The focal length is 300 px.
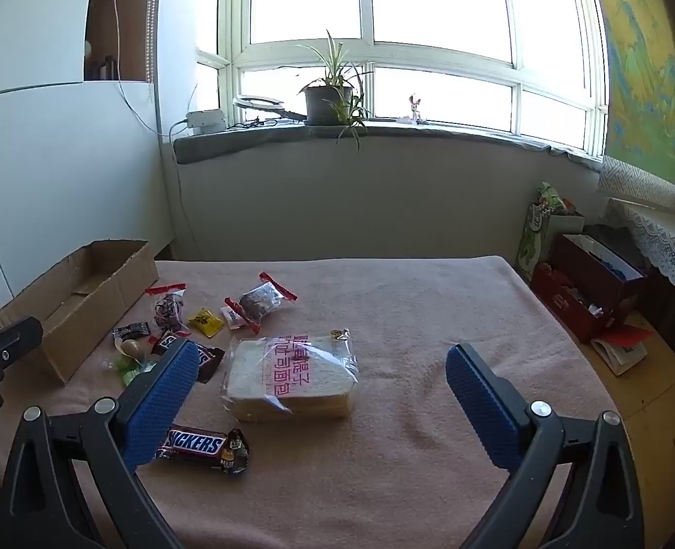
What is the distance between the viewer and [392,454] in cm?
19.8

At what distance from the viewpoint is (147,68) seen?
581 millimetres

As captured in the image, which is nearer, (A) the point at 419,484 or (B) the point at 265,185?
(A) the point at 419,484

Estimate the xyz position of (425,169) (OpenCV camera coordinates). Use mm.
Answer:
(253, -295, 790)

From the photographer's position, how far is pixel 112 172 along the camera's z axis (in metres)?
0.542

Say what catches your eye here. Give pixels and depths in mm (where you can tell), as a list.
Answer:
- white power adapter (207,119): 769 mm
- potted spider plant (331,97): 718 mm
- landscape painting (644,97)
- grey windowsill (416,134): 742 mm
- open red box (581,292)
- tiny figurine (414,107): 1304 mm

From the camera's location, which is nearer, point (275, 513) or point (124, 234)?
point (275, 513)

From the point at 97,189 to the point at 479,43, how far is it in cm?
186.5

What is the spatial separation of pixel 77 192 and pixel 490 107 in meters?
1.861

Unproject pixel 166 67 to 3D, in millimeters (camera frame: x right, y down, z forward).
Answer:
(-528, -642, 654)

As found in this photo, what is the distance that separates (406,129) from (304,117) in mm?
490

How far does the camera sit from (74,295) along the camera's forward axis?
1.162 feet

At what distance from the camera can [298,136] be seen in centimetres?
74.0

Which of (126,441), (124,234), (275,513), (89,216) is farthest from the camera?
(124,234)

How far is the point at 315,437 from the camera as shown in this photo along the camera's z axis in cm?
21.2

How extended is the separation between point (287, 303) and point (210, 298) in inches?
4.25

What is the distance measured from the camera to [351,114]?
634mm

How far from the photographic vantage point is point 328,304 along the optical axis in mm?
373
